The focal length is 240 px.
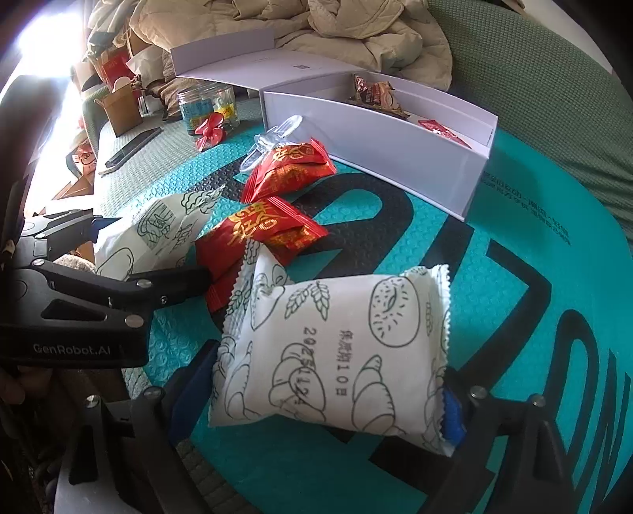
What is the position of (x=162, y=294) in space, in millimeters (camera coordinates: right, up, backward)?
(-72, -10, -100)

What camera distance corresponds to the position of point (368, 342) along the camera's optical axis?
79 mm

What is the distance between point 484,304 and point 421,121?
0.898 ft

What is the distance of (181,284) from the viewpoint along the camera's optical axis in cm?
11.2

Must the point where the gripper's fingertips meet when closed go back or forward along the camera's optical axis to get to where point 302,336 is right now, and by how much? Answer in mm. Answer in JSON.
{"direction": "back", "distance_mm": 45}

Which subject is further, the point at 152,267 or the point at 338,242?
the point at 338,242

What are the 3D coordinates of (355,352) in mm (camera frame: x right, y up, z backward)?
(14, -26, -78)

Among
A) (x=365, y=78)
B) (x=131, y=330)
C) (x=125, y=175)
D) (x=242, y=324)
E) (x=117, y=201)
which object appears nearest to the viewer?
(x=131, y=330)

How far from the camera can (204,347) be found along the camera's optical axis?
100 mm

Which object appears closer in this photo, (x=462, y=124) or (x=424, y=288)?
(x=424, y=288)

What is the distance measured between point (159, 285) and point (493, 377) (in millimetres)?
183

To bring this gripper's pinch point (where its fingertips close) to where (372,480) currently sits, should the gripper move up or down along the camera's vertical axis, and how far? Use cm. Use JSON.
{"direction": "down", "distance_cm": 5.6}

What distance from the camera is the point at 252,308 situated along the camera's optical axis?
0.097 metres

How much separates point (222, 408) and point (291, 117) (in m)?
0.237

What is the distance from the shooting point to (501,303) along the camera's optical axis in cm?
12.5

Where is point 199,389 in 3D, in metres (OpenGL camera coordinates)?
(-0.047, -0.047, -0.083)

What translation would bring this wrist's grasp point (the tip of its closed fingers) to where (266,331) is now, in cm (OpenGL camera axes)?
(-1.9, 1.5, 4.2)

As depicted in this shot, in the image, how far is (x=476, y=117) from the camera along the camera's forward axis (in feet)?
0.779

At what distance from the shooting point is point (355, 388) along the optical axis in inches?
2.91

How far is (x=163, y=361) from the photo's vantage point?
0.111m

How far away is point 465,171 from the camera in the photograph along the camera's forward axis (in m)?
0.138

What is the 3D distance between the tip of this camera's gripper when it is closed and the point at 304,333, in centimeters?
4.8

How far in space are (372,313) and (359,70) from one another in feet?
1.294

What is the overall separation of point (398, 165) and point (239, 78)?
226mm

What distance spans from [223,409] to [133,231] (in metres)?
0.096

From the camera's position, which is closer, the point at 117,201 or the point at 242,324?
the point at 242,324

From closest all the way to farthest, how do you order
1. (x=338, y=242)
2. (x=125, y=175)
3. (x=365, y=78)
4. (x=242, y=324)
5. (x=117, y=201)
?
1. (x=242, y=324)
2. (x=338, y=242)
3. (x=117, y=201)
4. (x=125, y=175)
5. (x=365, y=78)
